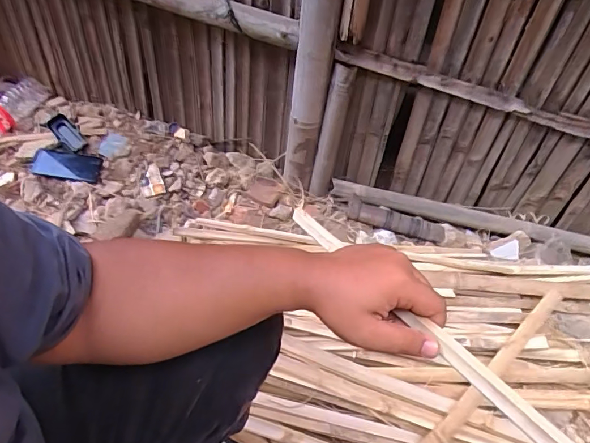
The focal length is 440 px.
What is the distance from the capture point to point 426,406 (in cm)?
77.8

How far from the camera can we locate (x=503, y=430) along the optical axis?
77.4 centimetres

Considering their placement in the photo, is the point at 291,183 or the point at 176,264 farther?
the point at 291,183

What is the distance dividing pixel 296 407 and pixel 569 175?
791 mm

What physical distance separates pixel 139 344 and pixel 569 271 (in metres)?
1.015

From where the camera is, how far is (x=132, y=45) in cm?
113.4

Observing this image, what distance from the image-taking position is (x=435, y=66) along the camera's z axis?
910 mm

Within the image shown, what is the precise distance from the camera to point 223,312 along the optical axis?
1.269 ft

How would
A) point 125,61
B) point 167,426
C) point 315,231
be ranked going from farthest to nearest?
point 125,61 → point 315,231 → point 167,426

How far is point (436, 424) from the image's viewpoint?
76.1 centimetres

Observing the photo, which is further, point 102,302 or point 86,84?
point 86,84

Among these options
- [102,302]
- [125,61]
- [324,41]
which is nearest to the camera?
[102,302]

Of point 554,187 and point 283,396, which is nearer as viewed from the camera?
point 283,396

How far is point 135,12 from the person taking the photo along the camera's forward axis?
106.4cm

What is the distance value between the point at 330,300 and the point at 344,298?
1.2 cm

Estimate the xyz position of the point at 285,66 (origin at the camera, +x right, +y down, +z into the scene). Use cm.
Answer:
(-2.1, -35.3, 100.4)

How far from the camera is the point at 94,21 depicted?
112.1 centimetres

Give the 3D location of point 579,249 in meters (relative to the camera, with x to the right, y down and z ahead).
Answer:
(0.717, 0.071, 1.108)

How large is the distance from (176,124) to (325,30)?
51.5 cm

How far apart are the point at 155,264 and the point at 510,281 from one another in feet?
2.808

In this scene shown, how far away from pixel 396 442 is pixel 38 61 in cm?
131.6

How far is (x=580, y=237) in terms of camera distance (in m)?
1.106

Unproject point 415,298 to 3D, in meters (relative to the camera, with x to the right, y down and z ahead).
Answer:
(0.102, 0.065, 0.372)
